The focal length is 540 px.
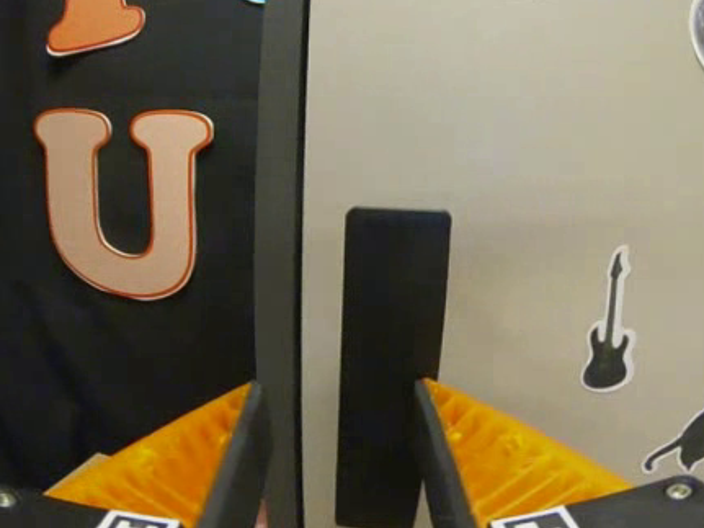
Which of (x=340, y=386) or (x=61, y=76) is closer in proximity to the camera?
(x=340, y=386)

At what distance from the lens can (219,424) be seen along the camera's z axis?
136 millimetres

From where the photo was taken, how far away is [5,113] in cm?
57.2

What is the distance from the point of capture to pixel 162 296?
63.7 centimetres

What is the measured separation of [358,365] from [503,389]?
0.059 metres

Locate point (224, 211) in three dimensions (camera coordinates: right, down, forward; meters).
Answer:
(-0.148, -0.066, 0.596)

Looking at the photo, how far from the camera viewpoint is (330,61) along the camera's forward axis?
0.590 feet

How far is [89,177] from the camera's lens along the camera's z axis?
58.7 cm

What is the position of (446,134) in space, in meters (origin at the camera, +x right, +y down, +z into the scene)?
(0.034, -0.051, 0.179)

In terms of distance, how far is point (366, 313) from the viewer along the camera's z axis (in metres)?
0.199

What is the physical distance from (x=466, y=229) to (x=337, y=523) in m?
0.170

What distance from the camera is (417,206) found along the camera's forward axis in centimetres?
18.7

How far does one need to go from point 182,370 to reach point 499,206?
597 millimetres

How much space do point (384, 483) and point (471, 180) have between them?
0.147 metres

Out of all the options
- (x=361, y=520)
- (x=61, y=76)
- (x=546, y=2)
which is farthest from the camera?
(x=61, y=76)

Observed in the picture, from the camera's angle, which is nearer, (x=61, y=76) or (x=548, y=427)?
(x=548, y=427)

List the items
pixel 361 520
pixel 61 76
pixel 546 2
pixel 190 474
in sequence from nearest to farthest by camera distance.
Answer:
pixel 190 474
pixel 546 2
pixel 361 520
pixel 61 76

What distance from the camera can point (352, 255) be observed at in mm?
195

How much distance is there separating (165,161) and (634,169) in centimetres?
52.4

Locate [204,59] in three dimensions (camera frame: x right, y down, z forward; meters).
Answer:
(-0.175, -0.265, 0.553)

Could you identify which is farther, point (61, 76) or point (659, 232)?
point (61, 76)

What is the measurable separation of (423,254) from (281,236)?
0.054m

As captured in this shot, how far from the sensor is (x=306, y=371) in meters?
0.210
